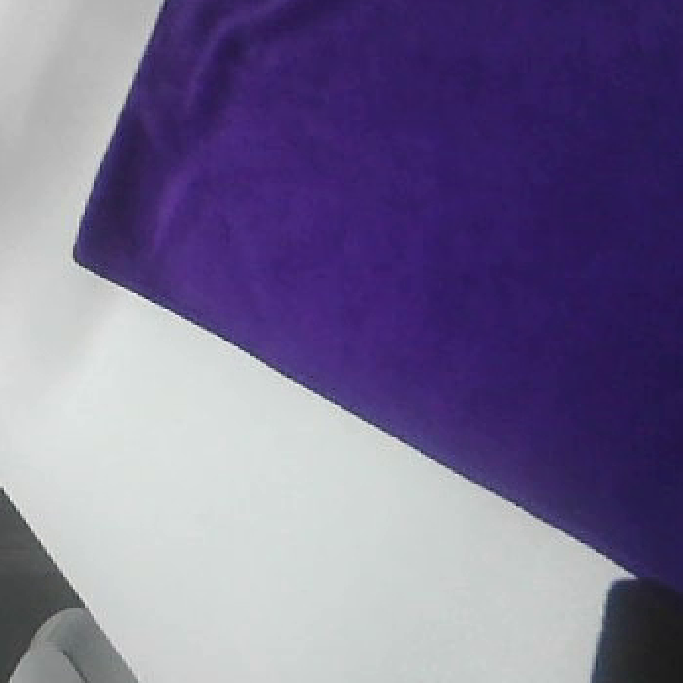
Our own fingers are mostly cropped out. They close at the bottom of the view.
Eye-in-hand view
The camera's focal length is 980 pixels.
Centering the claw on the towel @ [534, 219] means moving it 3 inches right and 1 inch up.
For the fingertips to be even with the towel @ [534, 219], the arm must advance 6 inches.
